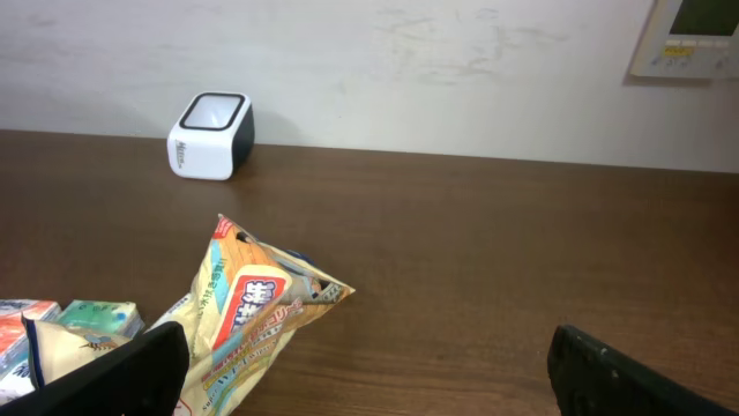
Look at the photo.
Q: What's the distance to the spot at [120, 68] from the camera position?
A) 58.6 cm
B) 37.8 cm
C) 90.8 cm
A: A)
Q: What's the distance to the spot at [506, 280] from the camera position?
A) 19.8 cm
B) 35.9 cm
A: B)
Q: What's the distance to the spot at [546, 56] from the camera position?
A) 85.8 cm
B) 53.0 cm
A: B)
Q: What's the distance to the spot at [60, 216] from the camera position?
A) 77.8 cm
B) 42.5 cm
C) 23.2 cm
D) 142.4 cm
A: B)
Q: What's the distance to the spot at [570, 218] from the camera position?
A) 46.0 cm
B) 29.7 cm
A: A)
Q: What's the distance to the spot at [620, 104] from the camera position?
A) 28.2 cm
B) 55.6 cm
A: B)
